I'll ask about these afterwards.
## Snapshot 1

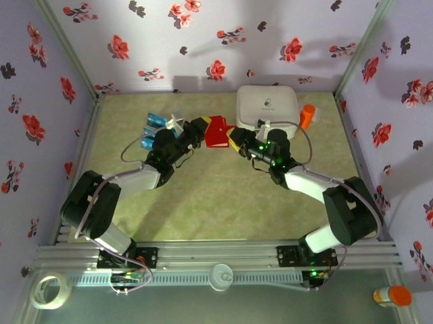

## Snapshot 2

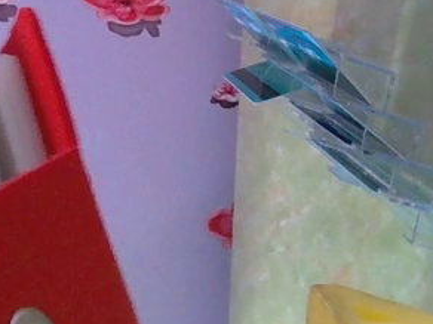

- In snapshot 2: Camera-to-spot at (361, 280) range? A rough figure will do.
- 43 cm.
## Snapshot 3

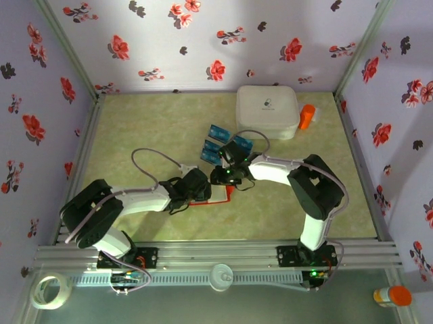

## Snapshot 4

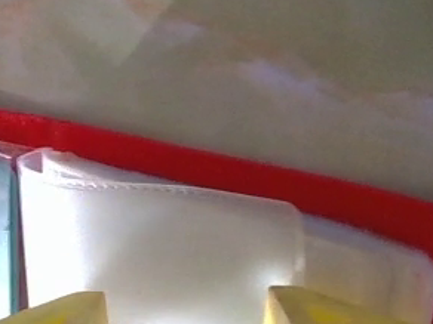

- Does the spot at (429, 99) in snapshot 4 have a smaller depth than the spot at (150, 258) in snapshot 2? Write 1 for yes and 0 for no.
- 1
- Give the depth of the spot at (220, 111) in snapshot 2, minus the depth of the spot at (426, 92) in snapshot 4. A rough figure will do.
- 71 cm.
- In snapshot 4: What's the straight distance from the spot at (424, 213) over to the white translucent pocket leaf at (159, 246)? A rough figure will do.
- 5 cm.
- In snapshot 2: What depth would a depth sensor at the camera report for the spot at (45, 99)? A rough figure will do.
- 10 cm.
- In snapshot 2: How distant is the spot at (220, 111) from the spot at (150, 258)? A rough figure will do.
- 22 cm.
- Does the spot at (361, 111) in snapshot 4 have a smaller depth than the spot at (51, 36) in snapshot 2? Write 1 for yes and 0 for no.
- 1
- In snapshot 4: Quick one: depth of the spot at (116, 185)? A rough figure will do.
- 11 cm.
